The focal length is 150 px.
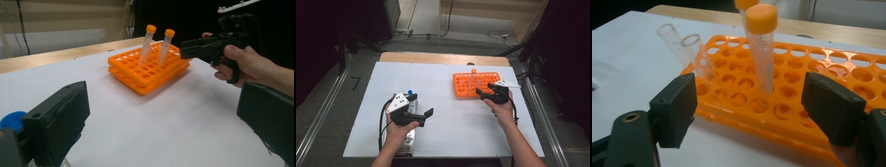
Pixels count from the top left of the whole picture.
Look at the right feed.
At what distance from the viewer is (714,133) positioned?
0.185 meters

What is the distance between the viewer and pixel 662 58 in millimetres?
303

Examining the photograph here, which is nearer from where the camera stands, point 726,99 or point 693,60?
point 693,60

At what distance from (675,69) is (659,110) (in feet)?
0.746

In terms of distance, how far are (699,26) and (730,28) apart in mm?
85

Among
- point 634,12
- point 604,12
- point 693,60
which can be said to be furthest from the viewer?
point 604,12

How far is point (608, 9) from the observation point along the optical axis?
0.614 meters

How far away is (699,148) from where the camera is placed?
0.175 metres

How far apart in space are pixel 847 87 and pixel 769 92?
7.7 cm

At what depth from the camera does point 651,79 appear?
0.266 meters

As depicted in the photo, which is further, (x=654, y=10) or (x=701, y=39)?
(x=654, y=10)

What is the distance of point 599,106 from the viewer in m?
0.238

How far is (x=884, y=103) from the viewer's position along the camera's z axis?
133 millimetres

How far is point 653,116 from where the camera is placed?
67mm

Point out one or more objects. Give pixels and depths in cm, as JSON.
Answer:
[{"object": "orange-capped tube", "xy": [762, 52], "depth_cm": 11.3}]

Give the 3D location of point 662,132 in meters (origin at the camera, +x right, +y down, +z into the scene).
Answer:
(-0.035, 0.023, 0.069)

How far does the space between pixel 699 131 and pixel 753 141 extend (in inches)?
2.66

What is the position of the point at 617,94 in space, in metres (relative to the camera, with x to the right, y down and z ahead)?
(-0.204, 0.018, 0.251)
